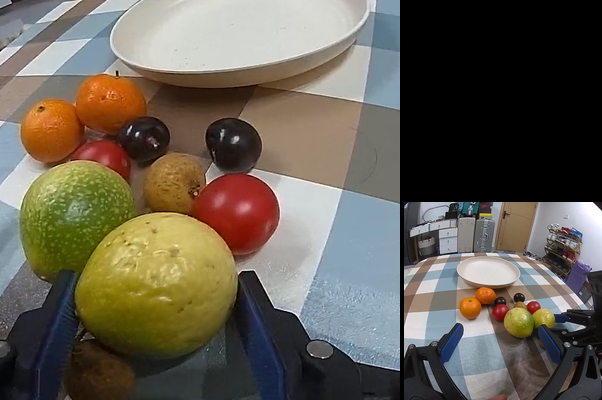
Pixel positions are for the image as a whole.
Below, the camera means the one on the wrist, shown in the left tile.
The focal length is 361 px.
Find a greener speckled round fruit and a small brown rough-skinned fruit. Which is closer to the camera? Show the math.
Greener speckled round fruit: pixel (76, 220), depth ≈ 13.2 cm
Small brown rough-skinned fruit: pixel (100, 377), depth ≈ 11.1 cm
Comparison: 11.1 < 13.2
Answer: small brown rough-skinned fruit
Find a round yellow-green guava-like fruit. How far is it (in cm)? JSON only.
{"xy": [156, 284], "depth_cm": 10.1}
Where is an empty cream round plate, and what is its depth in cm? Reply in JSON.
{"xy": [352, 34], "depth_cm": 18.7}
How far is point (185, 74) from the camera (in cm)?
21.2
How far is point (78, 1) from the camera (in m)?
0.510
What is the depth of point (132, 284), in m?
0.102
